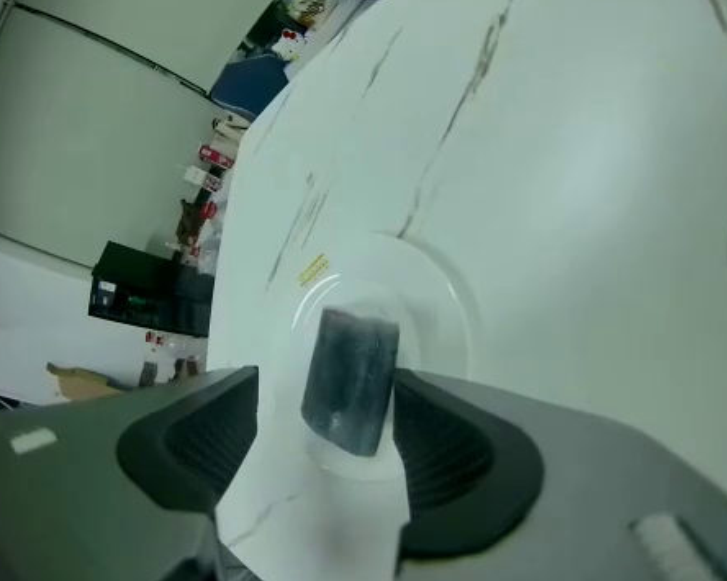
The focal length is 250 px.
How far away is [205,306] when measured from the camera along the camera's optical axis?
5.449ft

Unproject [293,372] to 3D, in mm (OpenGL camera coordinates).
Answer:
(-56, -69, -198)

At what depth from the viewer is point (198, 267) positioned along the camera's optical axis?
146.2 cm

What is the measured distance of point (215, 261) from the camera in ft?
4.899

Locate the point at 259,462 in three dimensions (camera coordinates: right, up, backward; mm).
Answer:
(-92, -168, -204)

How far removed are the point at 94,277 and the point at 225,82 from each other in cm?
143.5

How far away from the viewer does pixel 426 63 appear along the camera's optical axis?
0.552ft

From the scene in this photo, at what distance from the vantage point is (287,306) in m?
0.218

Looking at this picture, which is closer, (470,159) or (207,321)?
(470,159)

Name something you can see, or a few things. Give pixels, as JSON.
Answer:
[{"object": "small dark grey block", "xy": [349, 380]}, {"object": "clear round plate", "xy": [456, 301]}, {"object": "white marble table", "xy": [591, 131]}]

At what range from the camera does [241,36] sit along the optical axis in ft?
3.610

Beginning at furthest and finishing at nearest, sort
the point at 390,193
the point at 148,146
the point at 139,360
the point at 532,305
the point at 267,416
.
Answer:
1. the point at 139,360
2. the point at 148,146
3. the point at 267,416
4. the point at 390,193
5. the point at 532,305

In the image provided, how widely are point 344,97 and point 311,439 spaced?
13.27 inches

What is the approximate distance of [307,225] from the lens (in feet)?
0.740

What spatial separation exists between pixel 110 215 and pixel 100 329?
1019 millimetres

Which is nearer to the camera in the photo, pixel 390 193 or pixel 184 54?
pixel 390 193

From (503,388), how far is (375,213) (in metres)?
0.136

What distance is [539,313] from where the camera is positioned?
109 millimetres
